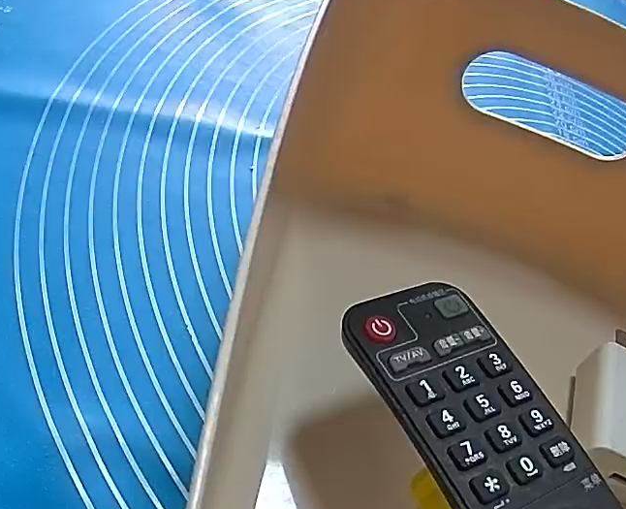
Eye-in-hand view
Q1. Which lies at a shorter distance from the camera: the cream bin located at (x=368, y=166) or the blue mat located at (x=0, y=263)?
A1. The blue mat.

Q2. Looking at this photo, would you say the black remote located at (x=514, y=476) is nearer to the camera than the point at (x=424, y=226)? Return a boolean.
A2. True

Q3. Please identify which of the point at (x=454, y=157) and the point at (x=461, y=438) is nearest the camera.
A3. The point at (x=461, y=438).

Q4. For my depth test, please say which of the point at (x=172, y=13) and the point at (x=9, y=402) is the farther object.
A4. The point at (x=172, y=13).

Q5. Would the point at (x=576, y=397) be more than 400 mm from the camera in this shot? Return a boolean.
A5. False

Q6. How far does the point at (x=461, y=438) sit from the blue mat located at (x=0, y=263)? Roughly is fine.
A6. 177 mm.

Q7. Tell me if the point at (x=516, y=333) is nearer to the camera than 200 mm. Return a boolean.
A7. False

